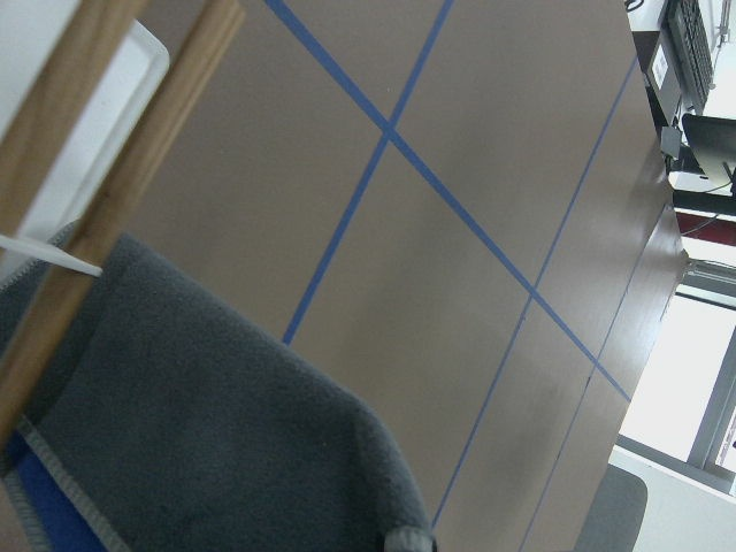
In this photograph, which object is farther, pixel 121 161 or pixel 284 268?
pixel 284 268

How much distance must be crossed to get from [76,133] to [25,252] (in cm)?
14.5

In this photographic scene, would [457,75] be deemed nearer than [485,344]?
Yes

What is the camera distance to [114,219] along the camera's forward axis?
20.9 centimetres

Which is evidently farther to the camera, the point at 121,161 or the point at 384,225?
the point at 384,225

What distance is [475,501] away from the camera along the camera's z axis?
2.630ft

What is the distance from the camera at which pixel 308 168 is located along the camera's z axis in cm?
40.5

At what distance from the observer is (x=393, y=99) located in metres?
0.45

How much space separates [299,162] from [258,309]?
0.376 feet

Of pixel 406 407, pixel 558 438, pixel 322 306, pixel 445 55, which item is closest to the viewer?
pixel 322 306

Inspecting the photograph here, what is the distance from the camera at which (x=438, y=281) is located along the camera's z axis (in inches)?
22.67

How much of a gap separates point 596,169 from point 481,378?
1.212ft

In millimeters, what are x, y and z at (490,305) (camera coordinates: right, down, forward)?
(154, 33, 675)

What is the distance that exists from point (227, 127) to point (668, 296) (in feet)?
4.41

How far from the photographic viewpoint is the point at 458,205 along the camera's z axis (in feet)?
1.85

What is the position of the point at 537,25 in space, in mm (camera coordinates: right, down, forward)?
(185, -278, 586)

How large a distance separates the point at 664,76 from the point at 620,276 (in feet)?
1.30

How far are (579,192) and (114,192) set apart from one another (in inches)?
28.09

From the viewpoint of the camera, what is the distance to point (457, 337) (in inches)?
25.05

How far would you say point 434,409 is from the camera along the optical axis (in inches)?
25.17

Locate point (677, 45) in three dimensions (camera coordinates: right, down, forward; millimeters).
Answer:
(686, -519, 1181)

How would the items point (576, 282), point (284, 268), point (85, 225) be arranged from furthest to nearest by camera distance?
point (576, 282)
point (284, 268)
point (85, 225)

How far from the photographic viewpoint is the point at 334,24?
0.39 meters
